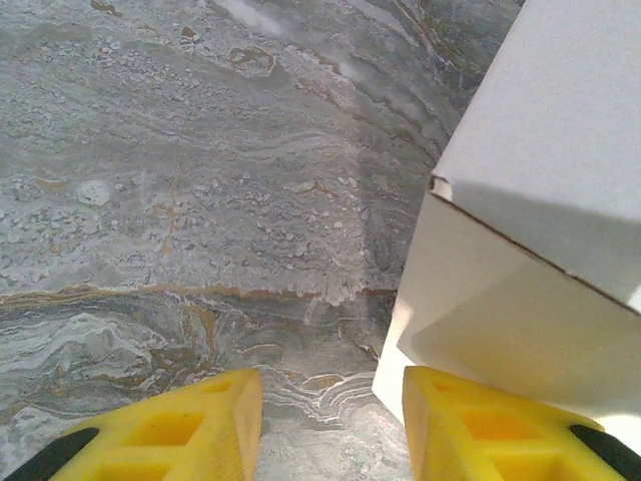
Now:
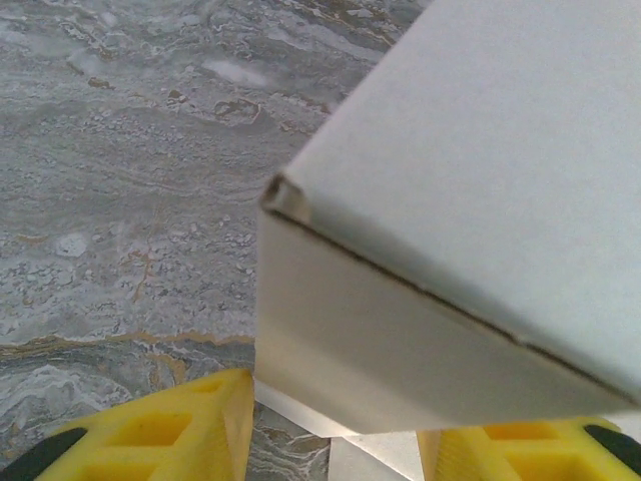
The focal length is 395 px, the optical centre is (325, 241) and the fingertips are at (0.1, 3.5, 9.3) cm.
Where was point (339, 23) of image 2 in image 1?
out of view
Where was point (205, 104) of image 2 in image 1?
[220, 48]
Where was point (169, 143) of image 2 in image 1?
[186, 89]
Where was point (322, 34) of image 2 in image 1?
out of view
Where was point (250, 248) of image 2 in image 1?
[269, 207]
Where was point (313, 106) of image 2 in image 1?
[326, 65]
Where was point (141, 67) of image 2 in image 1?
out of view
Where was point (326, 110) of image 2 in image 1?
[336, 71]
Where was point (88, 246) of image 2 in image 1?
[111, 194]
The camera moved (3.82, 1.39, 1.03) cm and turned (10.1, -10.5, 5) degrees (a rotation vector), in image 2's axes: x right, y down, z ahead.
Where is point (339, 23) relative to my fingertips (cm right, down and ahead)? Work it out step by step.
In image 1: out of view, so can't triangulate
Estimated depth ≈ 23.5 cm
Right of the camera = (x − centre x) × depth ÷ focal length = (339 − 325) × 23.5 ÷ 395 = 0.8 cm
Down from the camera = (y − centre y) × depth ÷ focal length = (23 − 241) × 23.5 ÷ 395 = -13.0 cm
Offset = (right, down, depth) − fingertips = (0.8, -13.0, 23.5) − (0.1, 3.5, 9.3) = (0.7, -16.5, 14.2) cm
If I closed now, would that point be between the fingertips? no
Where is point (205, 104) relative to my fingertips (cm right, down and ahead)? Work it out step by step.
In image 1: (220, 48)
Lens distortion: small
Without the rotation = (220, 48) rotated by (-10.1, 10.5, -5) degrees = (287, 139)
Disparity in x = 287 − 205 = 82 px
Pixels from centre = 287 − 325 = -38 px
Depth = (focal length × move right − pixels from centre × move ahead) ÷ disparity = (395 × 3.82 − (-38) × 1.03) ÷ 82 = (1508.9 − (-39.14)) ÷ 82 = 1548.04 ÷ 82 = 18.9 cm
Right of the camera = (x − centre x) × depth ÷ focal length = (205 − 325) × 18.9 ÷ 395 = -5.7 cm
Down from the camera = (y − centre y) × depth ÷ focal length = (104 − 241) × 18.9 ÷ 395 = -6.6 cm
Offset = (right, down, depth) − fingertips = (-5.7, -6.6, 18.9) − (0.1, 3.5, 9.3) = (-5.8, -10.1, 9.6) cm
If I closed now, would that point be between the fingertips? no
